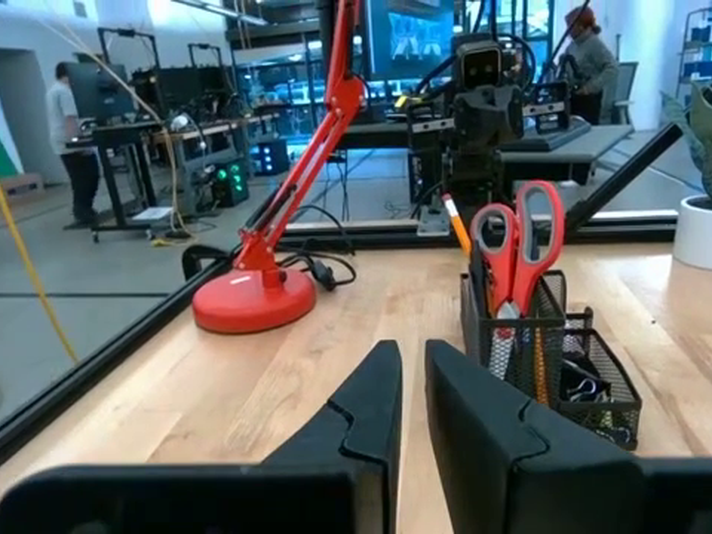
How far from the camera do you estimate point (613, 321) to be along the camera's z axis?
47.9 cm

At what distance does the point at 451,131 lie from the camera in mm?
550

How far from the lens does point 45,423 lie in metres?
0.401

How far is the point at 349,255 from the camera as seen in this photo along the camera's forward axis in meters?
0.746

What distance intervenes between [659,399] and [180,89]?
4659mm

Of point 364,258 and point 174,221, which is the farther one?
point 174,221

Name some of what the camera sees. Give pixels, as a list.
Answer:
- orange pencil [456,223]

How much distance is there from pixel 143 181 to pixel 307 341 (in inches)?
165.24

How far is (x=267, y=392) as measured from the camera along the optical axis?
421 mm

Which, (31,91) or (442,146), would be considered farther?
(31,91)

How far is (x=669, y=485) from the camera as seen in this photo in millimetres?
34

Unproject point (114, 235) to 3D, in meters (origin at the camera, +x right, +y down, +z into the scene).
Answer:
(-2.119, -0.279, 4.237)

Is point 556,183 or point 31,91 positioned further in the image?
point 31,91

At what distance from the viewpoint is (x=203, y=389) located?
1.429 feet

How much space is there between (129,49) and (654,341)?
533.7 centimetres

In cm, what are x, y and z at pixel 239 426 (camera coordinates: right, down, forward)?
(-9.2, 12.7, 38.0)

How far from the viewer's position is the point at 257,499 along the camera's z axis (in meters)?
0.035

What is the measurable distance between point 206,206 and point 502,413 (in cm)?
474.6
